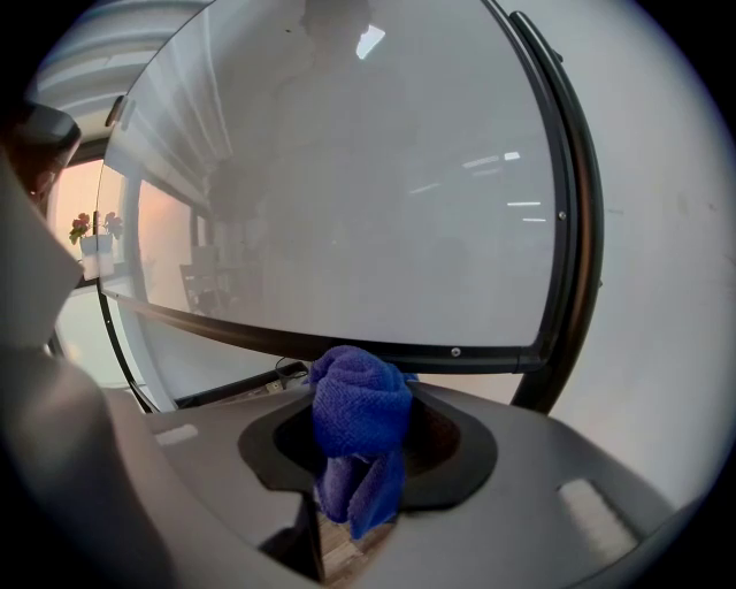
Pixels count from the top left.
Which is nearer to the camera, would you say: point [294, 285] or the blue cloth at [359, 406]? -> The nearer one is the blue cloth at [359, 406].
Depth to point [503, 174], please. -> I'd say 0.082 m.
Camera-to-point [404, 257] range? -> 0.105 m.
